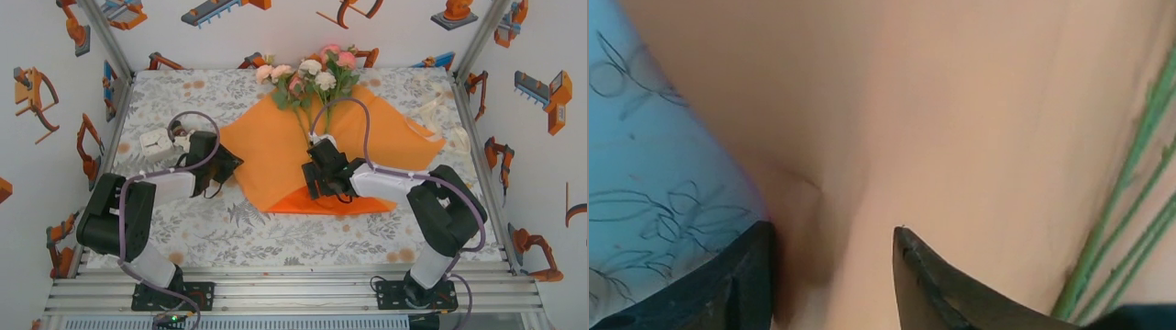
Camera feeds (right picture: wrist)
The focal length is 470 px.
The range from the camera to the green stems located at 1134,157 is 0.305 m.
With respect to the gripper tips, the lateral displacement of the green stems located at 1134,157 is 0.196 m right.
